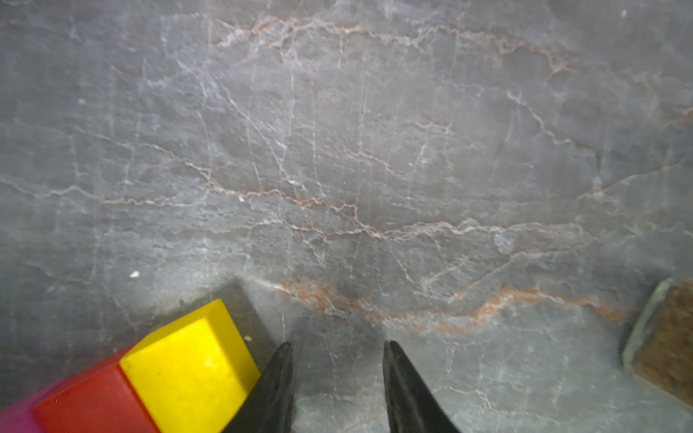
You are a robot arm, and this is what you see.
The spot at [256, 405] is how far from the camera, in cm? 6.3 cm.
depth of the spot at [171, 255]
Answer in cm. 9.0 cm.
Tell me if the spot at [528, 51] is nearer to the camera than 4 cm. No.
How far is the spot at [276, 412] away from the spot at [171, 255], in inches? 2.4 in.
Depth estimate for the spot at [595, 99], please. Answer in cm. 10.2 cm.
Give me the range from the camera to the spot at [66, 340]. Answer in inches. 3.5 in.
